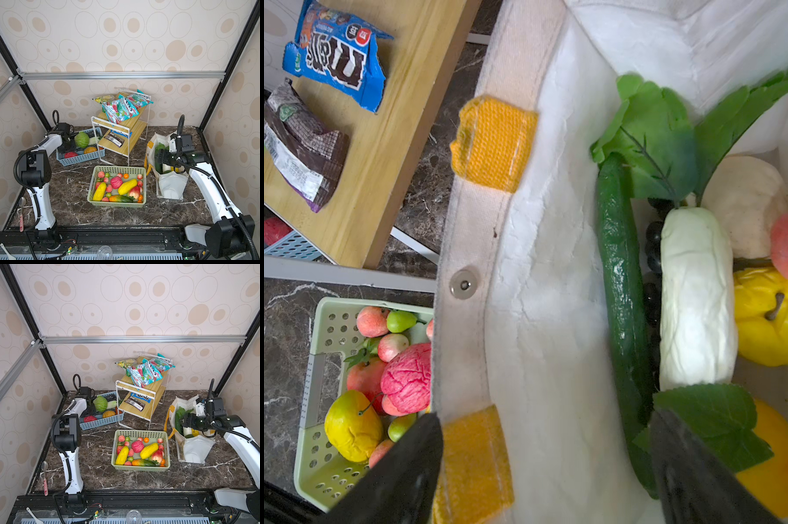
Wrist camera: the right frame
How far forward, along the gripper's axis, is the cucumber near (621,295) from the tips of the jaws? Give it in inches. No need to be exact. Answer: Around 4 inches to go.
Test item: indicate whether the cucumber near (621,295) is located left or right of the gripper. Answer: Easy: right.
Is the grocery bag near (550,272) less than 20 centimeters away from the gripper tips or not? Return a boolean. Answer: True
